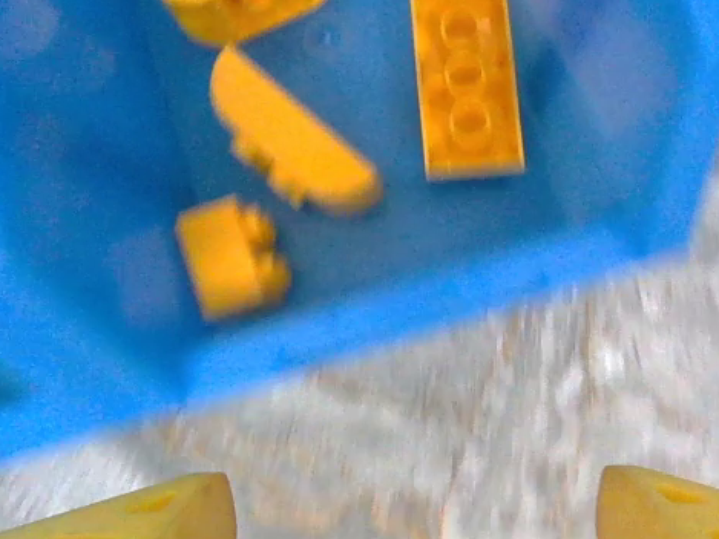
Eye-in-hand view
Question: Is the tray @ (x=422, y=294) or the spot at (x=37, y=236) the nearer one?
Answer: spot at (x=37, y=236)

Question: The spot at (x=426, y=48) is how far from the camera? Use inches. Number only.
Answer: 7.7

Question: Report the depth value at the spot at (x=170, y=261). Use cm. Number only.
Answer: 18.2

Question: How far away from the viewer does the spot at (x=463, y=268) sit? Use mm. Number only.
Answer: 161

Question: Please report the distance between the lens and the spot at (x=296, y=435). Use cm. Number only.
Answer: 21.5

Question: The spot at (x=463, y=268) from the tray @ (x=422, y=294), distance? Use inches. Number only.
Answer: 0.5

